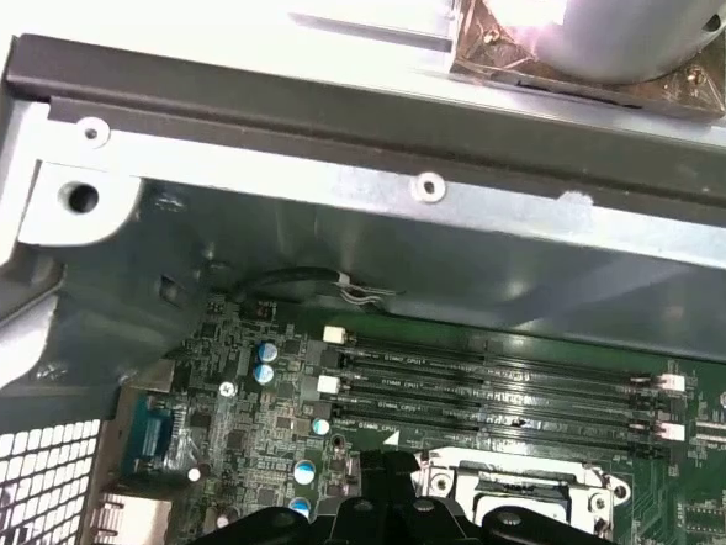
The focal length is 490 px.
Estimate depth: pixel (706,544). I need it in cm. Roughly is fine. 21 cm
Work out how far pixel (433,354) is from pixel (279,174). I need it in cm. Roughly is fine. 16 cm
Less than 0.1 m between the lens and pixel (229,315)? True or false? False
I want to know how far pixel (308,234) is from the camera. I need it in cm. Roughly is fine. 13 cm
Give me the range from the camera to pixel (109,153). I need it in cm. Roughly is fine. 7 cm
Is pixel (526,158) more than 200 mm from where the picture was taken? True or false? False
